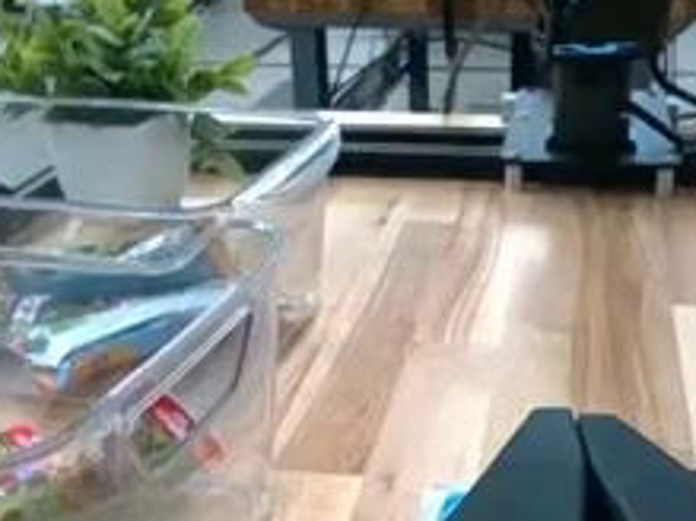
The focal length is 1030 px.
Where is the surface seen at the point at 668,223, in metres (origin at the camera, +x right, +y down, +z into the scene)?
(0.210, -0.024, 0.650)

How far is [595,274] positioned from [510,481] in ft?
1.687

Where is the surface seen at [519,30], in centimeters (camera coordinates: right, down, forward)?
(29.2, -38.6, 171.5)

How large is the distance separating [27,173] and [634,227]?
38.3 centimetres

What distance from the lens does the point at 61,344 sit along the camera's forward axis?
498 mm

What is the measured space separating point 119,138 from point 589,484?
2.005ft

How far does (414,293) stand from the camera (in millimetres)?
572

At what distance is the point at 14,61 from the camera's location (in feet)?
2.156

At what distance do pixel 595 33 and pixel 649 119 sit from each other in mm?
87

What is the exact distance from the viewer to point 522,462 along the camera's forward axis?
8.8cm

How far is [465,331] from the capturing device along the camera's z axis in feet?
1.726

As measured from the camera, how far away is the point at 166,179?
27.25 inches

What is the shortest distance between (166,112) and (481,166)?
229 mm

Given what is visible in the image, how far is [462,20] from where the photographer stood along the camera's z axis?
1776 mm

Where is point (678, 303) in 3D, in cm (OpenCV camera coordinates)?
(18.0, 2.3, 54.2)

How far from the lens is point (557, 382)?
0.470 meters

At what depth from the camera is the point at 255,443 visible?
0.410m
